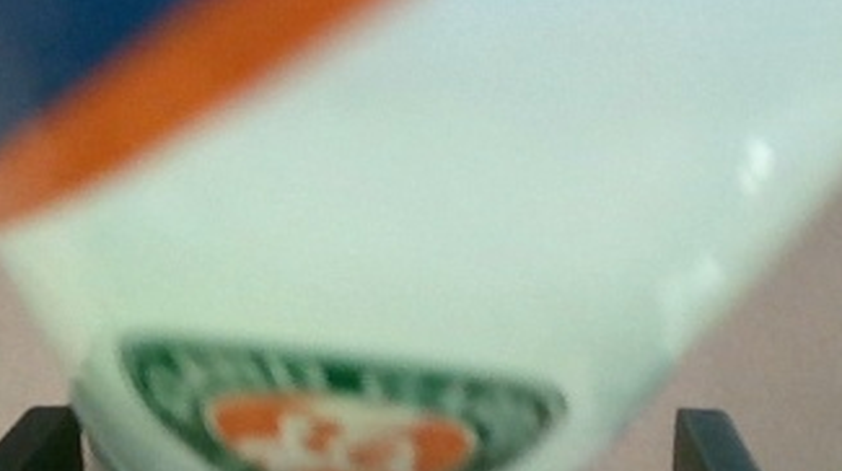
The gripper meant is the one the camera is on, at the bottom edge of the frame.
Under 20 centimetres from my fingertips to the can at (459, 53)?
yes
